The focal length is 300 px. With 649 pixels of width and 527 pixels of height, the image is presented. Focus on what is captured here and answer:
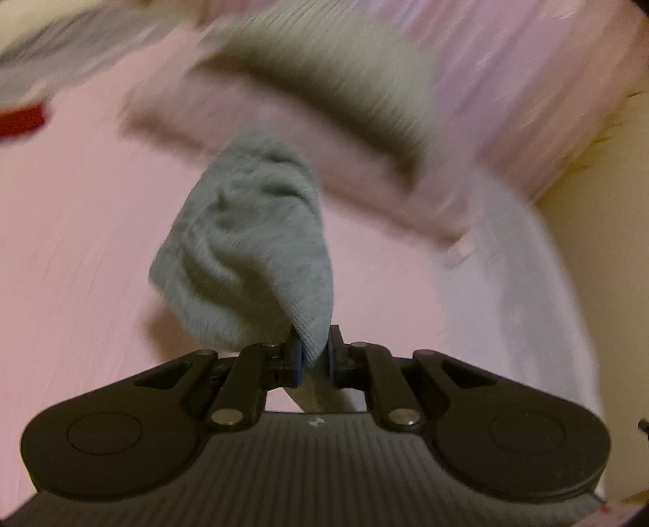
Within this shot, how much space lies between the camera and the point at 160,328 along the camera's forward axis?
27.6cm

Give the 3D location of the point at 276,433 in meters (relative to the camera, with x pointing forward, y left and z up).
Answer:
(0.058, 0.010, -0.036)

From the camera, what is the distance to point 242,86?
44.6 centimetres

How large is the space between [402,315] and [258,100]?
42.8 cm

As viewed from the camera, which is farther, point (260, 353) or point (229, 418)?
point (260, 353)

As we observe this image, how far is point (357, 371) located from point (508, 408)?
0.055 metres

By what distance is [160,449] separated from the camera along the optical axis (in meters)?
0.047

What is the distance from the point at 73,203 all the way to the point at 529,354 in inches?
33.82

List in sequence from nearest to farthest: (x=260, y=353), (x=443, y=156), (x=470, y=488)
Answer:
1. (x=470, y=488)
2. (x=260, y=353)
3. (x=443, y=156)

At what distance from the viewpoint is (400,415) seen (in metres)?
0.062

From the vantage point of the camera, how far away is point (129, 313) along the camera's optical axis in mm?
267

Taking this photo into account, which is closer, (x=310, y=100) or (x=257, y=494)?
(x=257, y=494)

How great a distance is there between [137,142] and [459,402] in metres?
0.534

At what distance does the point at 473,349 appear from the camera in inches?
18.24

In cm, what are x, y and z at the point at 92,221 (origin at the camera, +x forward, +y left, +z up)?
(29.6, 29.1, 6.0)

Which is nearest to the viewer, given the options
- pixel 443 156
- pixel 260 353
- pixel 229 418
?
pixel 229 418

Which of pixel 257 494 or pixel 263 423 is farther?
pixel 263 423

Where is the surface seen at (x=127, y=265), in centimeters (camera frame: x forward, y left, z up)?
(29.4, 22.4, 0.4)

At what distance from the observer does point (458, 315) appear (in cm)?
49.6

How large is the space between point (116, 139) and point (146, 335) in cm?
34.6

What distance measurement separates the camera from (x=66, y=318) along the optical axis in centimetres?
22.6

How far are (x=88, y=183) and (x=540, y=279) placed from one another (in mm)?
1109

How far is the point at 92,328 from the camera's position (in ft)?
0.777
